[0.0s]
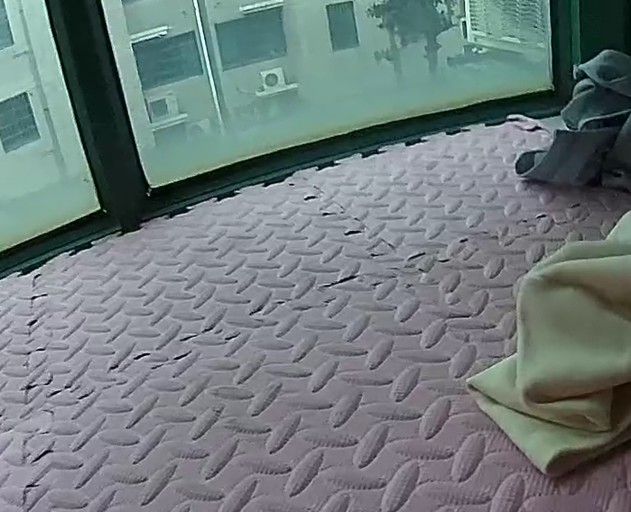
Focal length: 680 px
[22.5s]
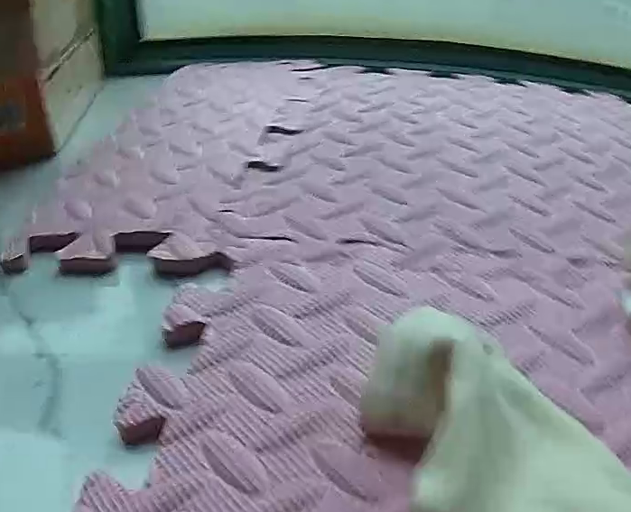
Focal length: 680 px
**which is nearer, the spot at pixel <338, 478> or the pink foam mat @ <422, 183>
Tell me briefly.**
The spot at pixel <338, 478> is nearer the lens.

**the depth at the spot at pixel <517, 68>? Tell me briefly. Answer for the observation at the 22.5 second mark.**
57.9 centimetres.

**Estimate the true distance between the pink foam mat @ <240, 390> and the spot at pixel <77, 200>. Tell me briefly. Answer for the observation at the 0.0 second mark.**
It comes to 44.4 centimetres.

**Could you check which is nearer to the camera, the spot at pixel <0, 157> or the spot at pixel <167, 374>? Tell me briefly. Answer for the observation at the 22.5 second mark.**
The spot at pixel <167, 374> is nearer the lens.

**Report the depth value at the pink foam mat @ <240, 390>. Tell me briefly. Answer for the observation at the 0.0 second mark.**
41.0 centimetres or so.

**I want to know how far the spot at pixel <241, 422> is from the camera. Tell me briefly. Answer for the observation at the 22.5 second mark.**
23.3 centimetres, roughly.

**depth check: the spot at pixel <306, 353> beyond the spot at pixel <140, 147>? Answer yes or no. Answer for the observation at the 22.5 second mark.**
No

